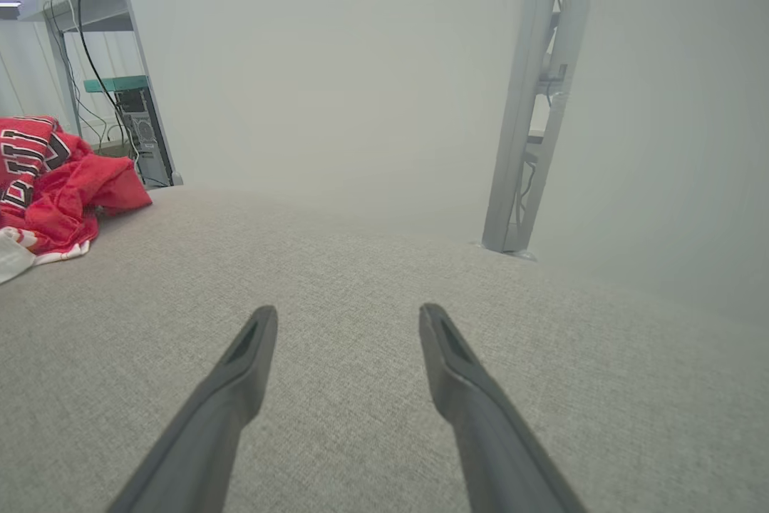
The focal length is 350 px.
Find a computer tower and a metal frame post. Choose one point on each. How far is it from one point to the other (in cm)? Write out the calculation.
Computer tower: at (140, 135), depth: about 159.9 cm
Metal frame post: at (522, 141), depth: about 49.7 cm
Offset in the image plane: about 128.3 cm
Depth offset = 159.9 - 49.7 = 110.2 cm
Straight-line distance = sqrt(offset in the image plane^2 + depth offset^2) = sqrt(128.3^2 + 110.2^2) = 169.1 cm
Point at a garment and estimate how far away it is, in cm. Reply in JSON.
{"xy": [38, 182], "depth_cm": 31.2}
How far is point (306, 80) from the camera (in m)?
0.662
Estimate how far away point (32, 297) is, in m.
0.253
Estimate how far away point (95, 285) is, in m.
0.260
